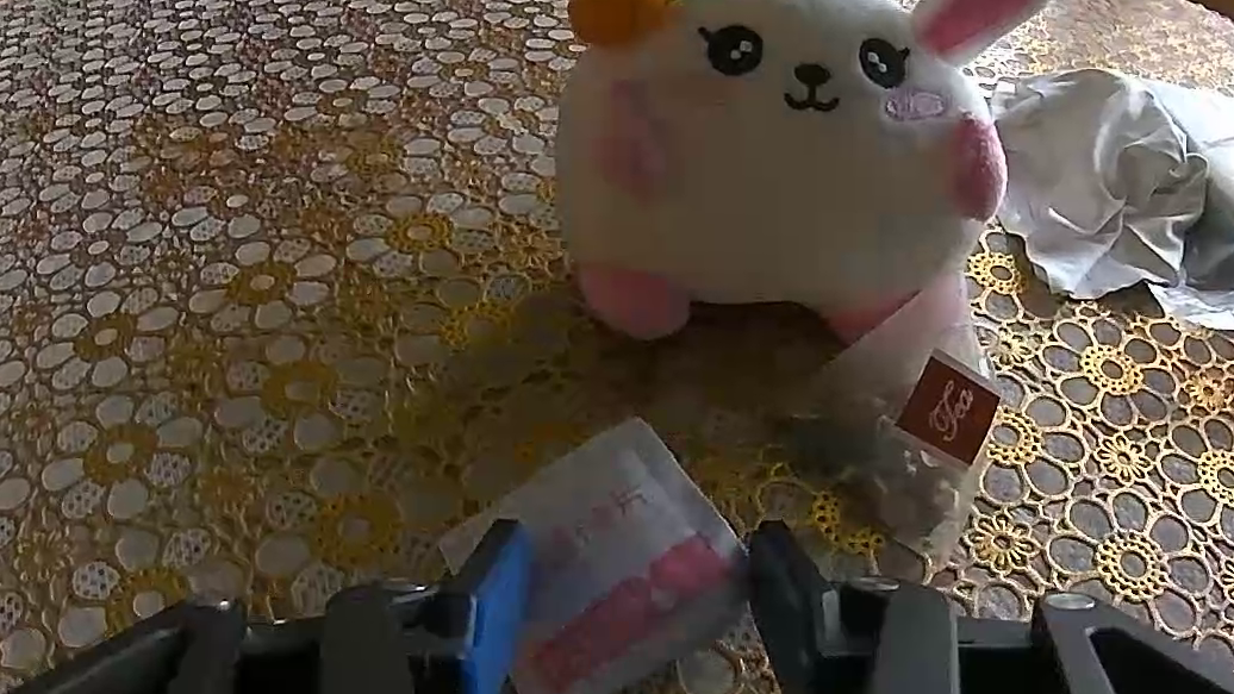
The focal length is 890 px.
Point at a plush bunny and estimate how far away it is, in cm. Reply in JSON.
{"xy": [764, 135], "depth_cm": 18.4}
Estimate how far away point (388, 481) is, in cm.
19.1
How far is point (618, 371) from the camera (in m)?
0.22
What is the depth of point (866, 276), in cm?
19.9
